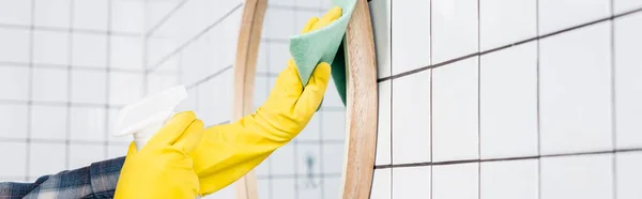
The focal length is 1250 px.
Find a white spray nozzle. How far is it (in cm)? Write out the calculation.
Position in the image: (148, 115)
Endpoints: (113, 135), (185, 90)
Size in the image = √((185 - 113)² + (135 - 90)²) = 85 px
True size ≈ 9.5 cm
Distance = focal length · true size / size in the image = 1250 · 9.5 / 85 = 139.7 cm
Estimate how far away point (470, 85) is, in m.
1.254
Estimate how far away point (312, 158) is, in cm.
163.4
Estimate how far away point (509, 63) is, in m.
1.185
